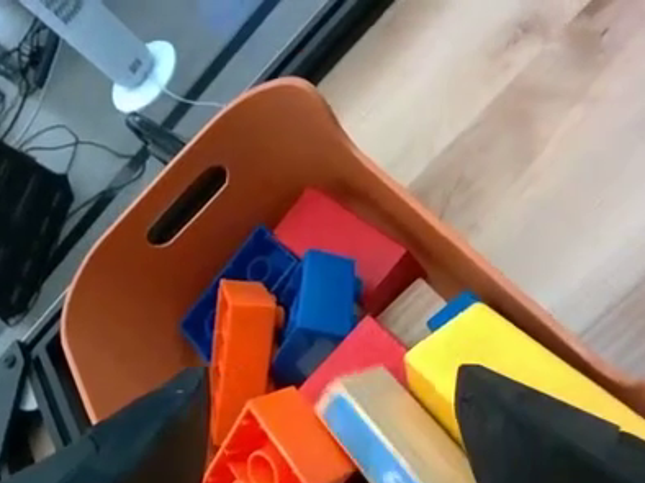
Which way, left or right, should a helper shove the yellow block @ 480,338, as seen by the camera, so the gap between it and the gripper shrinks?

left

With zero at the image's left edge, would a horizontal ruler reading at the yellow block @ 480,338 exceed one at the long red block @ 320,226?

yes

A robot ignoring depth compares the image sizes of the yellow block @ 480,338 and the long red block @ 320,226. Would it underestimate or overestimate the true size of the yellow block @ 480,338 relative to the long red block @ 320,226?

overestimate

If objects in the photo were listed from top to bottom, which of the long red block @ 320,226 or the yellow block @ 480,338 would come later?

the yellow block

